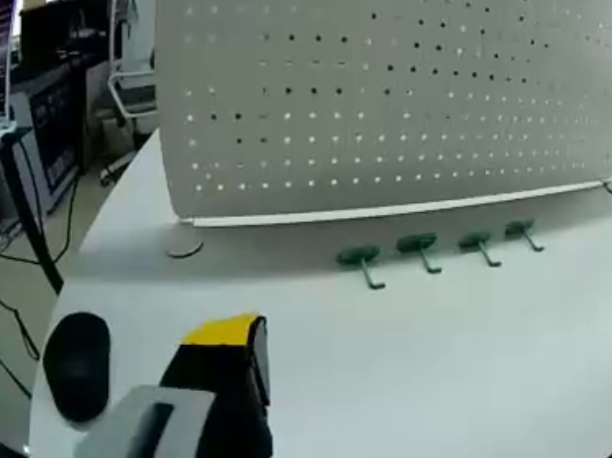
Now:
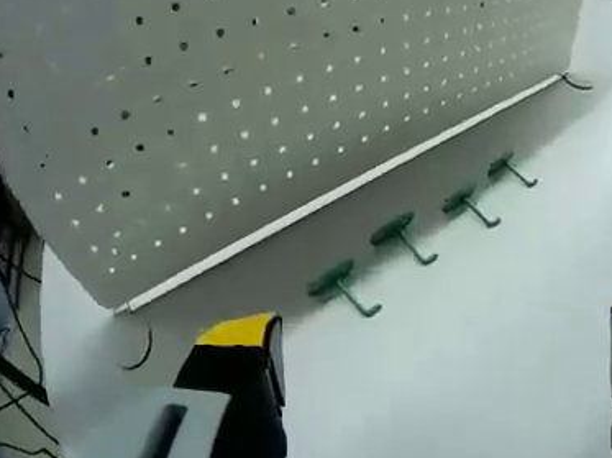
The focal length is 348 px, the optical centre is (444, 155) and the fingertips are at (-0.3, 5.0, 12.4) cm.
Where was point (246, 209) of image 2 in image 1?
[316, 192]
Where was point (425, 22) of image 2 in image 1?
[485, 103]
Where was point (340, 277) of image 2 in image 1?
[365, 258]
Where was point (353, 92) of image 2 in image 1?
[419, 139]
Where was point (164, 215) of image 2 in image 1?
[258, 169]
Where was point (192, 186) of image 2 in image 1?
[286, 158]
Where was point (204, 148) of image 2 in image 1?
[304, 136]
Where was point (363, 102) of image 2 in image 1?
[425, 149]
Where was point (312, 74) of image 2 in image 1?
[393, 115]
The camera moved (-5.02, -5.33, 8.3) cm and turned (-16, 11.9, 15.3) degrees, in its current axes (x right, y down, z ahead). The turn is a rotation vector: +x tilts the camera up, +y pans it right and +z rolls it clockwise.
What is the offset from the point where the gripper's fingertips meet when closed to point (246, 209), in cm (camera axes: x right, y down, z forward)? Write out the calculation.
Match in image 1: (316, 192)
Lens distortion: noticeable, but triangulation still works here
Corrected for the turn = (316, 192) rotated by (16, -11.9, -15.3) degrees = (230, 140)
Shift in y = 140 - 209 = -69 px
Pixels from centre = 140 - 155 = -15 px
Depth = (focal length * move down - pixels from centre * move ahead) / shift = (348 * (-5.33) - (-15) * 8.3) / (-69) = (-1854.84 - (-124.5)) / (-69) = -1730.34 / (-69) = 25.1 cm
Right of the camera ≈ -16.2 cm
Down from the camera ≈ 4.4 cm
Offset = (right, down, depth) - fingertips = (-16.2, 4.4, 25.1) - (-0.3, 5.0, 12.4) = (-15.9, -0.6, 12.7) cm
Is that point where the fingertips would close? no
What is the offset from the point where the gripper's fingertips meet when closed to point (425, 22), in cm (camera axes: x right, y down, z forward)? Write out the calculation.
Match in image 1: (485, 103)
Lens distortion: small
Corrected for the turn = (485, 103) rotated by (16, -11.9, -15.3) degrees = (383, -3)
Shift in x = 383 - 425 = -42 px
Pixels from centre = 383 - 444 = -61 px
Depth = (focal length * move right - pixels from centre * move ahead) / shift = (348 * (-5.02) - (-61) * 8.3) / (-42) = (-1746.96 - (-506.3)) / (-42) = -1240.66 / (-42) = 29.5 cm
Right of the camera ≈ -1.7 cm
Down from the camera ≈ -11.9 cm
Offset = (right, down, depth) - fingertips = (-1.7, -11.9, 29.5) - (-0.3, 5.0, 12.4) = (-1.4, -16.9, 17.1) cm
Is that point where the fingertips would close? no
